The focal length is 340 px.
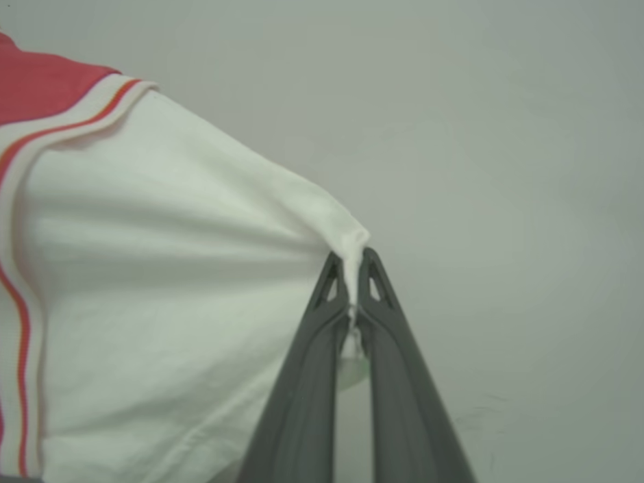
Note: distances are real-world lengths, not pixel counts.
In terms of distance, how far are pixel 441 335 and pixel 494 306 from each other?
7.8 cm

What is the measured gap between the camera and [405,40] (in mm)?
349

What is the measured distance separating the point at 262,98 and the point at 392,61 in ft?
0.487

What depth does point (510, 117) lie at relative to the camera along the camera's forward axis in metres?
0.342

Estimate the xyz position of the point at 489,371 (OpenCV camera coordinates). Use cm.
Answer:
(23.7, 18.4, 45.5)

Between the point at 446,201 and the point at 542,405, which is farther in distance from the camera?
the point at 542,405

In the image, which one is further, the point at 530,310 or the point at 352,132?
the point at 530,310

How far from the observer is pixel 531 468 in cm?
52.0

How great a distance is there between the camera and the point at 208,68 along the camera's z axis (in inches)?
14.59

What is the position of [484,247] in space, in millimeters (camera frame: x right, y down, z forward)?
(195, 7, 389)

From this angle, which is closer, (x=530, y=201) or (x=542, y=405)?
(x=530, y=201)

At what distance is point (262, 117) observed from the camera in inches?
14.87

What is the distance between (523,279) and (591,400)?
25.6 centimetres

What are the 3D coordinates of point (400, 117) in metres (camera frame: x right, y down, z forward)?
(0.085, -0.135, 0.356)

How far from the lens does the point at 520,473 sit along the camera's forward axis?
20.69 inches

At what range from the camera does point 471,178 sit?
36.2 centimetres

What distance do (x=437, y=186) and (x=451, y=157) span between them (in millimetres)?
34

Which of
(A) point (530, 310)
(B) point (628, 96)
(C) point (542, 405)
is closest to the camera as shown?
(B) point (628, 96)

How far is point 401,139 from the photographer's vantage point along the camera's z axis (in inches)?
14.01

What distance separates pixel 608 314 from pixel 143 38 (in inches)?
25.37

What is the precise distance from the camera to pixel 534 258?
1.278ft

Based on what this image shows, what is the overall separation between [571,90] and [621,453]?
0.600 m

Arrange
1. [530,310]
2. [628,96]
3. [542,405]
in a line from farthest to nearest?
[542,405] > [530,310] > [628,96]
